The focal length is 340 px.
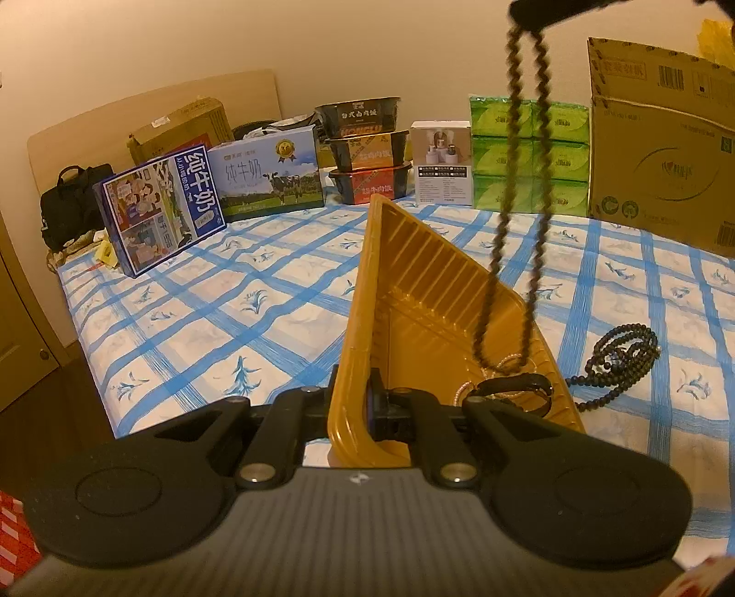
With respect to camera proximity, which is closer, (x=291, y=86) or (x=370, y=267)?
(x=370, y=267)

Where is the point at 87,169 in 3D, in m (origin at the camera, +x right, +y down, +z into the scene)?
(-1.093, -0.492, 0.995)

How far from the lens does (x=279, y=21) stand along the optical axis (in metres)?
1.37

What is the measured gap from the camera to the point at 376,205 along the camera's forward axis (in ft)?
0.93

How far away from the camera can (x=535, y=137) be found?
583 mm

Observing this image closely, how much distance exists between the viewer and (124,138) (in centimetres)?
110.5

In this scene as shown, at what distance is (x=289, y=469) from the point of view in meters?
0.06

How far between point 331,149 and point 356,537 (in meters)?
0.83

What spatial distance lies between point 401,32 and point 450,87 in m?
0.33

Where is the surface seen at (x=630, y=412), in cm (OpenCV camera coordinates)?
(25.8, 11.5, 23.1)

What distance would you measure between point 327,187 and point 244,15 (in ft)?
4.39

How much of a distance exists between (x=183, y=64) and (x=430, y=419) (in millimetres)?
1804

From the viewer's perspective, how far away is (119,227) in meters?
0.58

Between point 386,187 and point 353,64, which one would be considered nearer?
point 386,187

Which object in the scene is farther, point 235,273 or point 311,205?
point 311,205

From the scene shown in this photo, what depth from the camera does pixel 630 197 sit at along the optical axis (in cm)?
52.2

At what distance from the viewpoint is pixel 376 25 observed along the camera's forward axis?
1161 millimetres

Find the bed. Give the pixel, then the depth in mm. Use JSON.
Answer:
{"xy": [229, 312], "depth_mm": 463}
